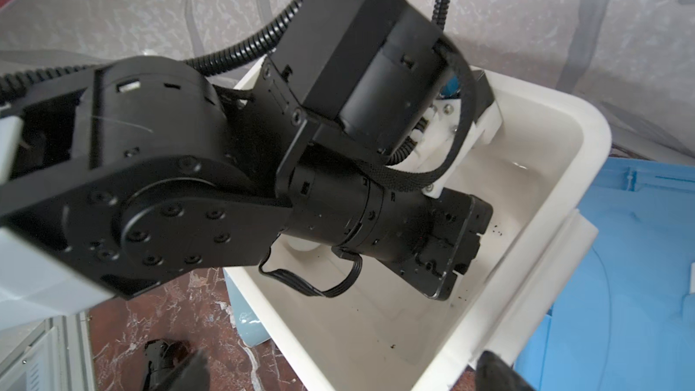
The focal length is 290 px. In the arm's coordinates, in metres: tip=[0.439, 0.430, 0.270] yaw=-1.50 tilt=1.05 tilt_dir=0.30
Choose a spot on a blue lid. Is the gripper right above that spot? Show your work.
Blue lid: pixel (642, 355)
Where the gripper would land: (426, 375)
Offset right in the image ≈ 0.180 m
Offset up in the image ≈ 0.012 m
Image right, in the arm's axes = (cos(yaw), sin(yaw)) = (cos(-1.50), sin(-1.50)) = (0.071, -0.997)
Image up, in the arm's axes = (-sin(yaw), cos(yaw)) = (0.997, 0.071)
Move = offset right × image right + offset up × image up = 0.180 × (0.071, -0.997) + 0.012 × (0.997, 0.071) = (0.025, -0.179) m
Goal = tip + move = (0.439, 0.430) + (0.025, -0.179) = (0.464, 0.251) m
Distance to move = √(0.025² + (-0.179)²) = 0.181 m
Lined up (within 0.02 m)? 0.181 ≥ 0.02, so no
